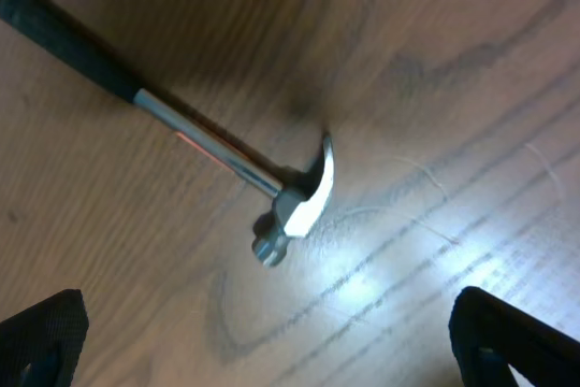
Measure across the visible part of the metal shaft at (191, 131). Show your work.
True size ≈ 8.0 cm
Edges: (137, 95), (281, 191)
Size in the image = √((281 − 137)² + (191 − 95)²) = 173 px
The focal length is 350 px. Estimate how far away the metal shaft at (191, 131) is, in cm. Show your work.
Distance from the camera = focal length × true size / size in the image = 350 × 8.0 / 173 = 16.2 cm
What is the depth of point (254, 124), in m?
0.163
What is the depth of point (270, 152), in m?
0.166
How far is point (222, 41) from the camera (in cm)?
15.6
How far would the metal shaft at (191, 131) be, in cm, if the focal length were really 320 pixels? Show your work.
Distance from the camera = focal length × true size / size in the image = 320 × 8.0 / 173 = 14.8 cm
